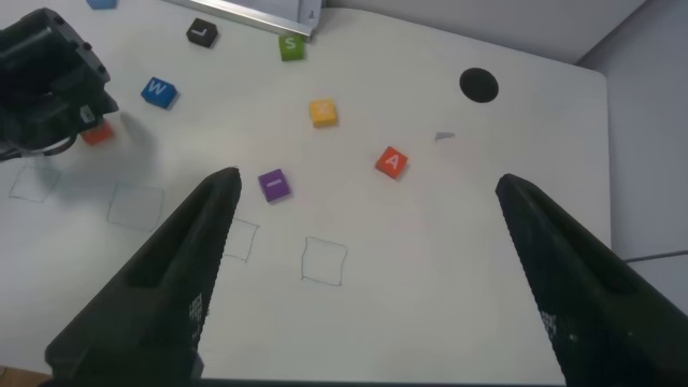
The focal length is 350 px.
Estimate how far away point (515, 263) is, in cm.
43.3
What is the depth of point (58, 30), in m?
0.26
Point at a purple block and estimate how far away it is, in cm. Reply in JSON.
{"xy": [273, 181], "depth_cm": 41.4}
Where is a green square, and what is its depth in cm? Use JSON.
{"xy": [290, 42], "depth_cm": 47.1}
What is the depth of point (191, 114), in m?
0.45
